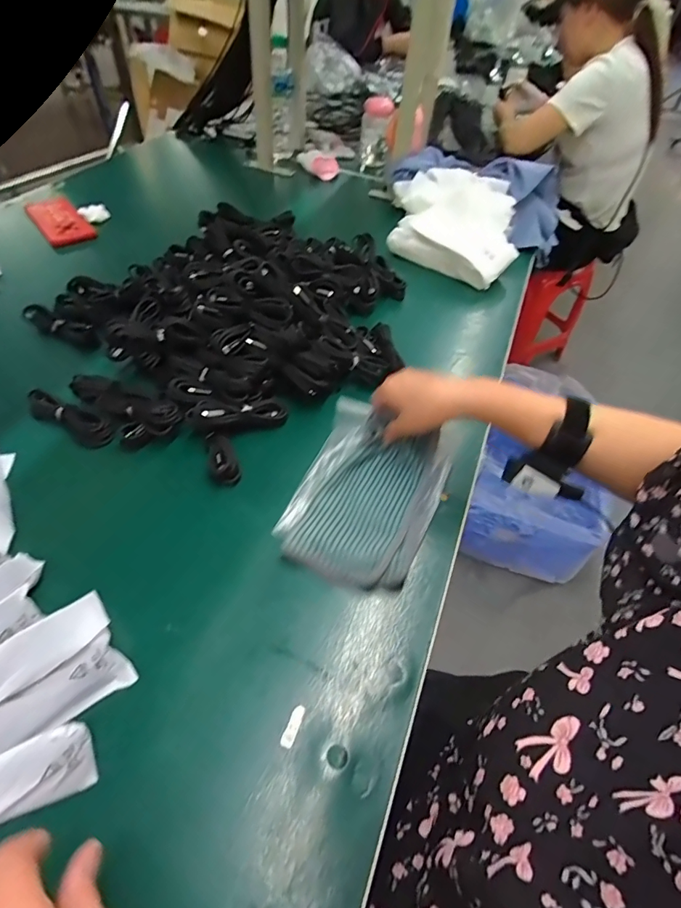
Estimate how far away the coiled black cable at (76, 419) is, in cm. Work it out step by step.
Edges: (27, 397), (111, 441)
Physical span ~ 11.2 cm
Apparent span = sqrt((111 - 27)**2 + (441 - 397)**2) = 95 px
Focal length ~ 440 px
Depth = focal length * physical span / apparent span = 440 * 11.2 / 95 = 51.9 cm
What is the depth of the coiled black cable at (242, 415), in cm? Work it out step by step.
Edges: (185, 418), (287, 415)
Physical span ~ 12.1 cm
Apparent span = sqrt((287 - 185)**2 + (418 - 415)**2) = 102 px
Depth = focal length * physical span / apparent span = 440 * 12.1 / 102 = 52.2 cm
